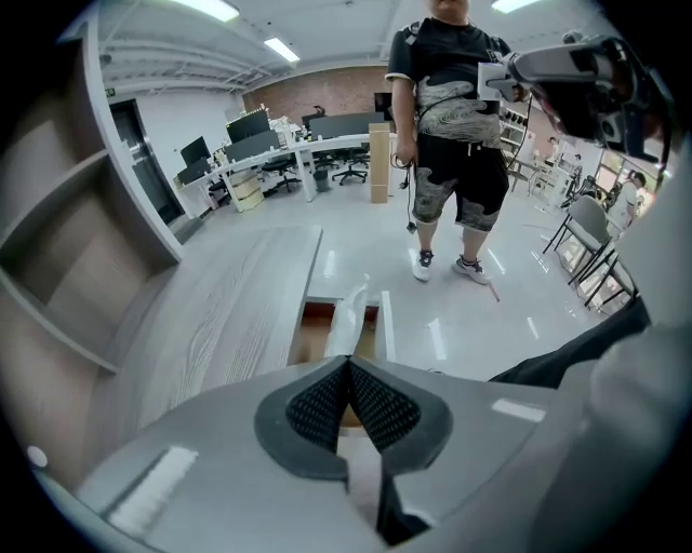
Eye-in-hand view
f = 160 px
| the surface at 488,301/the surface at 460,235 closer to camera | the surface at 488,301 |
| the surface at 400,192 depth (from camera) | 2.08 metres |
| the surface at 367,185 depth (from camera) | 2.42 metres |
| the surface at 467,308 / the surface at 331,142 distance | 2.08 metres |
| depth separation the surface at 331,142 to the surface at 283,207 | 0.63 metres |
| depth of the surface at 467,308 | 0.83 metres |
